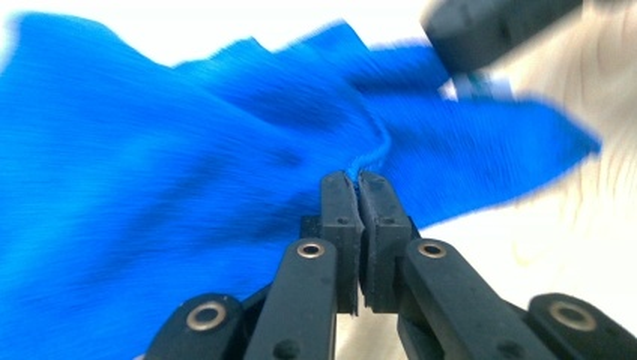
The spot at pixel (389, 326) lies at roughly 116mm from the camera.
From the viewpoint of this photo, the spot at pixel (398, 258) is 75mm away.
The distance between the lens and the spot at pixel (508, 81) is 183mm.
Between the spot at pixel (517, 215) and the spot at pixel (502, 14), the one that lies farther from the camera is the spot at pixel (517, 215).
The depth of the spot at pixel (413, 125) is 140mm.
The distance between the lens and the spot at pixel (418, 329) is 70mm.
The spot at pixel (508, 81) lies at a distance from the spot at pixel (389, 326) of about 151mm.
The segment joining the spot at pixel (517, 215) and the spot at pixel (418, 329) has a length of 92mm.
